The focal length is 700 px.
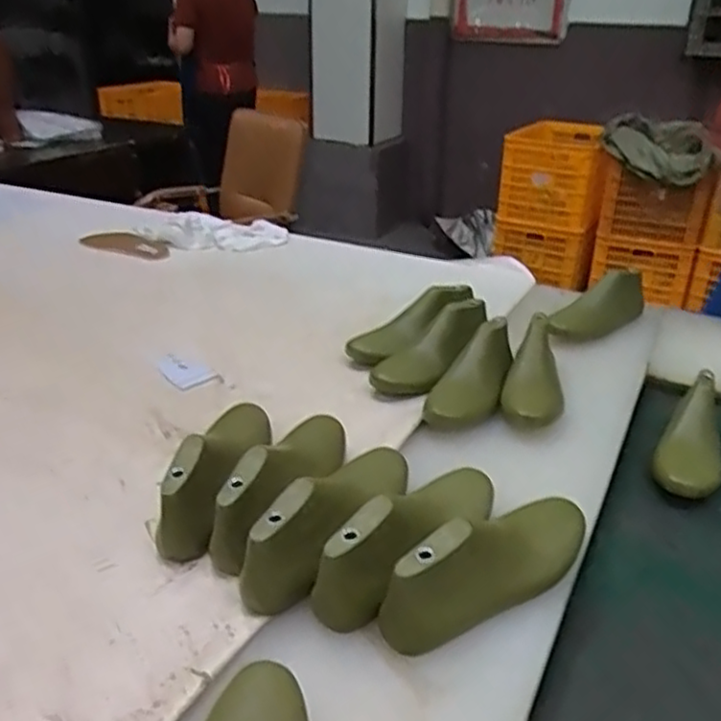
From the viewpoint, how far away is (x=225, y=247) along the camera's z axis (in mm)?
1466

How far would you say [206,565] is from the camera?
669 mm

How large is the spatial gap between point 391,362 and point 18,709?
1.970 ft

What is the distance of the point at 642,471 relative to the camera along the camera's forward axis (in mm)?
888

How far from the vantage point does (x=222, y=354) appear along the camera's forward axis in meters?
1.423

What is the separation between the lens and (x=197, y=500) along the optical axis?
2.258 ft

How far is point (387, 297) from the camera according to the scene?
1.276 meters

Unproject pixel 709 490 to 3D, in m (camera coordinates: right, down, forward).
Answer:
(0.423, 0.157, 0.847)

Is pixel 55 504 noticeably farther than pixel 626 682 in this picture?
Yes

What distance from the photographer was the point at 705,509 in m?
0.839

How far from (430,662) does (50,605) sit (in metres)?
0.343

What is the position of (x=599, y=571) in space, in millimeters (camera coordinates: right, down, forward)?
(247, 219, 723)

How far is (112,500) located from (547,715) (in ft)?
1.576

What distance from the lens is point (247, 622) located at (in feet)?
2.008

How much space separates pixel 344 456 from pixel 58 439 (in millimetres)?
356

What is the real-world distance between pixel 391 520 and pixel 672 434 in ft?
1.537

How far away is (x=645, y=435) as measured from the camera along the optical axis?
96.9cm

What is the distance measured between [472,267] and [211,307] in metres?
0.536

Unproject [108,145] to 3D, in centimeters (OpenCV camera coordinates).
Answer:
(-82.7, -70.8, 229.9)

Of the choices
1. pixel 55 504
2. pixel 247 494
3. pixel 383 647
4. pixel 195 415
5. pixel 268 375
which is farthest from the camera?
pixel 268 375

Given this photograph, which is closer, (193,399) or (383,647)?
(383,647)

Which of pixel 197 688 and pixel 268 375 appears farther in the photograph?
pixel 268 375

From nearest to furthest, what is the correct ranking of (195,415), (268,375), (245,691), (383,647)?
(245,691) < (383,647) < (195,415) < (268,375)
